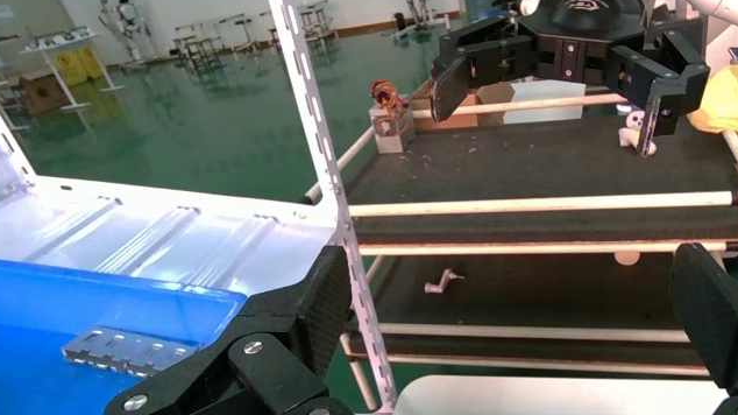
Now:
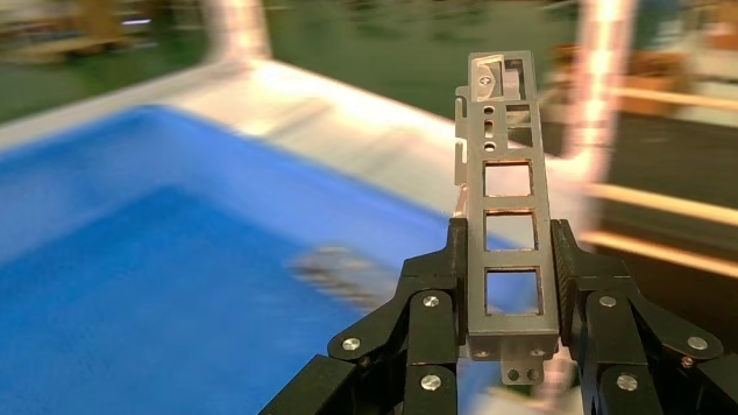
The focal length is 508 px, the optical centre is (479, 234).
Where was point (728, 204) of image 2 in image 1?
[530, 194]
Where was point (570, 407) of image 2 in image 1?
hidden
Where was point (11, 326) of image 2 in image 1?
out of view
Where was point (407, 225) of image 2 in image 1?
[145, 297]
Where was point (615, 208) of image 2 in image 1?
[430, 220]
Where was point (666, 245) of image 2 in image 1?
[483, 241]
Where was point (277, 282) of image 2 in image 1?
[45, 371]
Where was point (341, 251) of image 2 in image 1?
[102, 330]
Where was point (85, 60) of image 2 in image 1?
out of view
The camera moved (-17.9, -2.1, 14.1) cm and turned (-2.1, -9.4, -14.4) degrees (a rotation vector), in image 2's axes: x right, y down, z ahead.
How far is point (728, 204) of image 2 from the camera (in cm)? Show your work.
Match in image 1: (530, 194)
Lens distortion: small
Corrected for the turn = (530, 194) rotated by (2.1, 9.4, 14.4) degrees = (627, 199)
Parallax in x = 627 - 728 = -101 px
Pixels from centre = 627 - 479 = 148 px
Depth = (focal length · move right - pixels from centre · move ahead) / parallax = (508 · (-17.9) - 148 · 14.1) / (-101) = (-9093.2 - 2086.8) / (-101) = -11180 / (-101) = 110.7 cm
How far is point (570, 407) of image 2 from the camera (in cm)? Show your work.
Match in image 1: hidden, so can't triangulate
Depth by eye ≈ 32.8 cm
